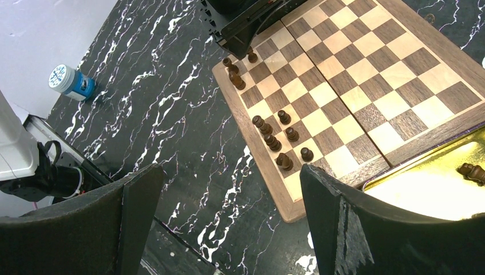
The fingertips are 22.0 cm off the table.
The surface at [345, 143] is 2.6 cm above the table.
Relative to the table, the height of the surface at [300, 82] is 2.5 cm.
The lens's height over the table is 35.2 cm.
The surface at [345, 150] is 2.6 cm above the table.
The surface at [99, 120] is 0.0 cm above the table.
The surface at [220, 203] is 0.0 cm above the table.
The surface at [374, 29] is 2.5 cm above the table.
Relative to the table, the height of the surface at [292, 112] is 2.5 cm.
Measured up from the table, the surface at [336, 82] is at 2.6 cm.
